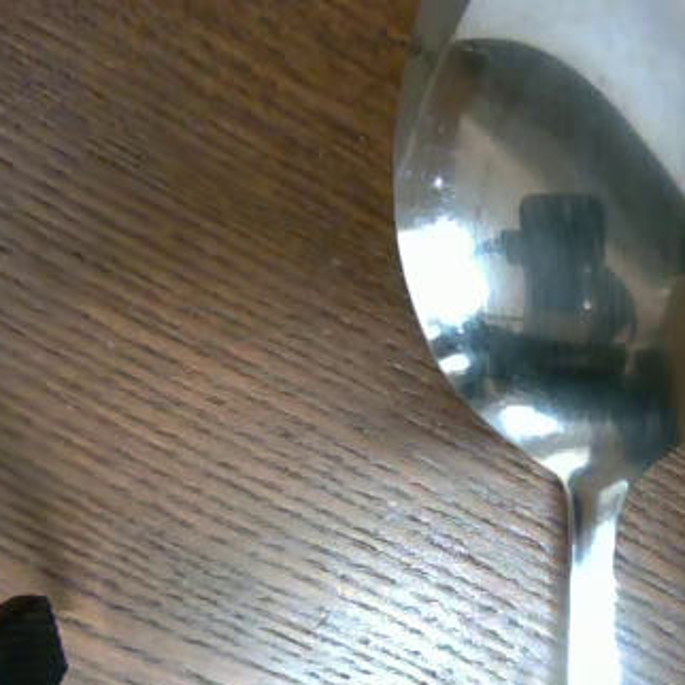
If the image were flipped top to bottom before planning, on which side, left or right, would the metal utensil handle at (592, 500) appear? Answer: Right.
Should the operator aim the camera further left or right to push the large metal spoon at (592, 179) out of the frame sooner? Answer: Left.
